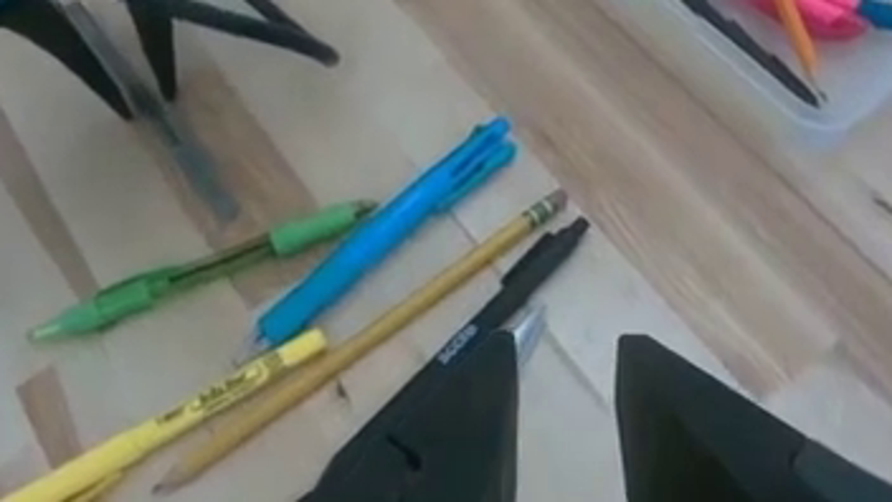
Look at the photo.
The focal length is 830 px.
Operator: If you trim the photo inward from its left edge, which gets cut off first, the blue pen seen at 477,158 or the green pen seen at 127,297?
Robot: the green pen
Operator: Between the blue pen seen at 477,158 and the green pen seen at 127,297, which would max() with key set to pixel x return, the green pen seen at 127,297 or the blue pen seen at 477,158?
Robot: the blue pen
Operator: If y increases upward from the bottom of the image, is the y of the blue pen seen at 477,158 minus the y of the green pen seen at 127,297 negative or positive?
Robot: positive
